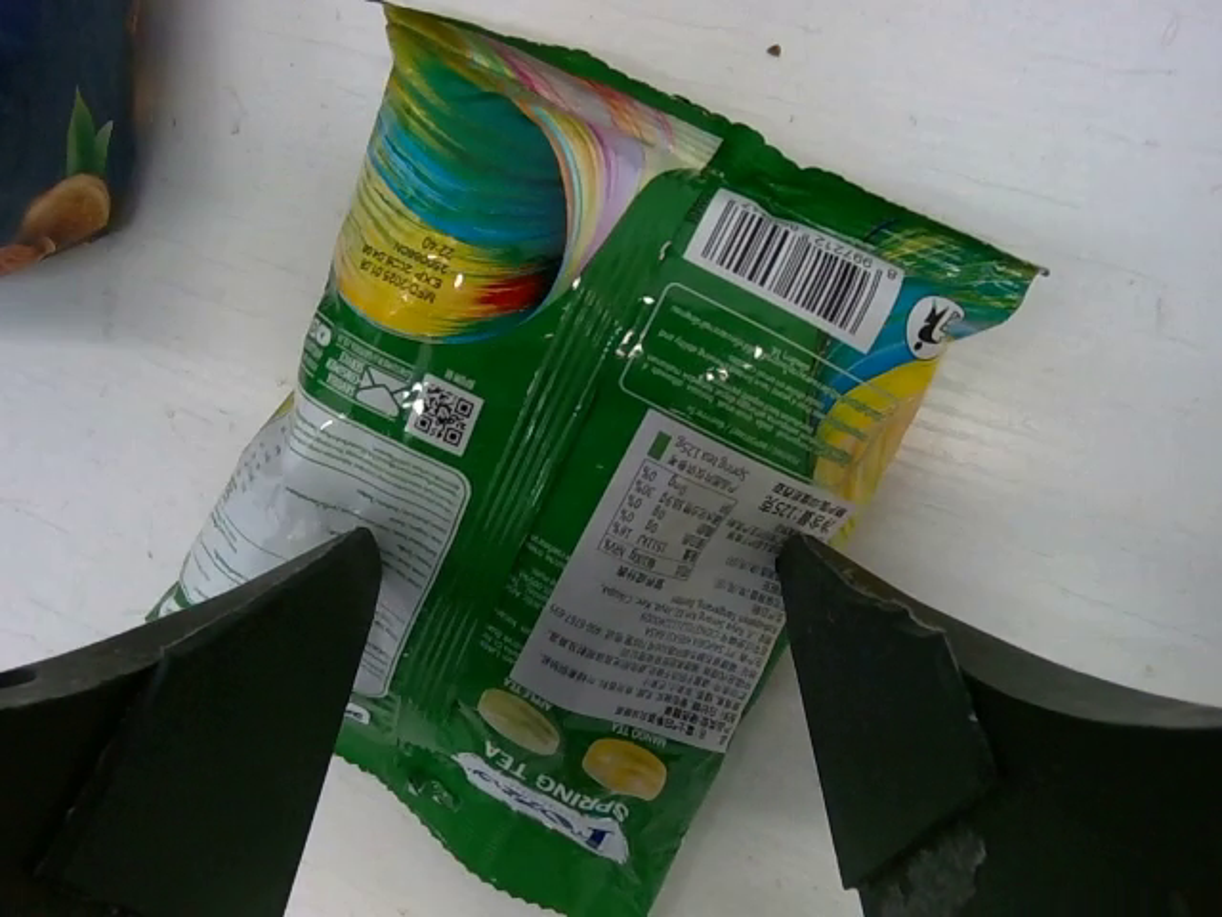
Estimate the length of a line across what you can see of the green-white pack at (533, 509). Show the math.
Physical size ≈ 16.2 cm
Opposite edges: (397, 793), (722, 119)
Apparent size = √((722 − 397)² + (793 − 119)²) = 748 px
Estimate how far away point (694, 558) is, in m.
0.136
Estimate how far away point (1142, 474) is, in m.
0.143
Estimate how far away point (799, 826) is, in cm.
16.2
